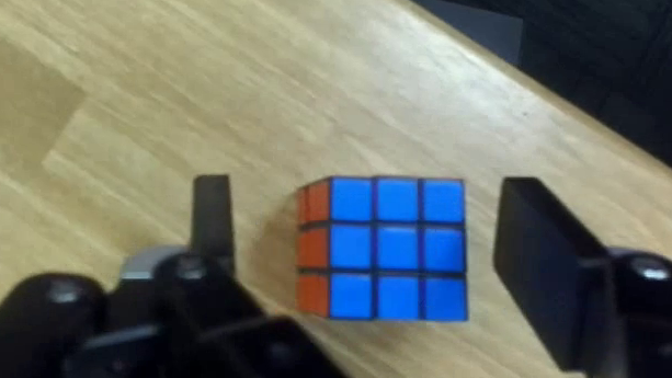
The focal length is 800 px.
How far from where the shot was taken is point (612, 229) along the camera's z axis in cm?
21.3

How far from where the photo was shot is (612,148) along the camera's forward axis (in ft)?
0.710

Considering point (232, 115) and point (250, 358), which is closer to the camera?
point (250, 358)

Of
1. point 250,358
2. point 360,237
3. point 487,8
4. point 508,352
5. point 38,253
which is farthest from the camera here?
point 487,8

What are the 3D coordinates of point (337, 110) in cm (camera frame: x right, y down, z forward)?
(0.0, -2.0, 20.3)

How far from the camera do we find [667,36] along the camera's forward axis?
108.8 centimetres

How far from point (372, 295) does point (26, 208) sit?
3.38 inches

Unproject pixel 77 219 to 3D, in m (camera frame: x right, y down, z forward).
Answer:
(-0.062, 0.008, 0.187)

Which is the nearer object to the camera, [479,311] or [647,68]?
[479,311]

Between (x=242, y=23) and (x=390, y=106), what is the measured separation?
4.3cm

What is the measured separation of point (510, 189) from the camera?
0.554ft

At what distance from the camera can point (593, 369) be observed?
137 mm

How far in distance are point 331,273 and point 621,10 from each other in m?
1.021

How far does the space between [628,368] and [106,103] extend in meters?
0.134

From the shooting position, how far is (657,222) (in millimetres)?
216

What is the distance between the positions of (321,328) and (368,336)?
0.011 meters

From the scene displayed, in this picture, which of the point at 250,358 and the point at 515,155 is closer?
the point at 250,358

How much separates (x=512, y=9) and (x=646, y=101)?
203mm

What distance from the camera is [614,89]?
1064 mm

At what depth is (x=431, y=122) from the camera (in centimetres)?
20.8

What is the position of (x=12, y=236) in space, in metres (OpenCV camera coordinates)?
(-0.076, 0.011, 0.183)

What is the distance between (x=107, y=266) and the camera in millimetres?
187

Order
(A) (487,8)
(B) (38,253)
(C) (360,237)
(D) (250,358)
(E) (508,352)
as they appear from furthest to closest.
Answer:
(A) (487,8) > (E) (508,352) > (B) (38,253) > (C) (360,237) > (D) (250,358)
